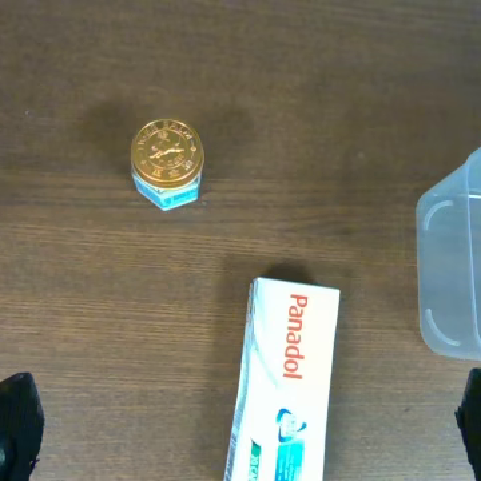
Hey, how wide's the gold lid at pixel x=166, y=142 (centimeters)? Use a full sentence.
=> The gold lid at pixel x=166, y=142 is approximately 3.9 centimeters in width.
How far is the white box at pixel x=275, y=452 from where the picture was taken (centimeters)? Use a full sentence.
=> The white box at pixel x=275, y=452 appears at a camera distance of 23.0 centimeters.
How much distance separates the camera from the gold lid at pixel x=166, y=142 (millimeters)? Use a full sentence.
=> The camera is separated from the gold lid at pixel x=166, y=142 by 240 millimeters.
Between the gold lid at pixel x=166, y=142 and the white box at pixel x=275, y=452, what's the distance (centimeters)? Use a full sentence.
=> The Euclidean distance from the gold lid at pixel x=166, y=142 to the white box at pixel x=275, y=452 measures 17.8 centimeters.
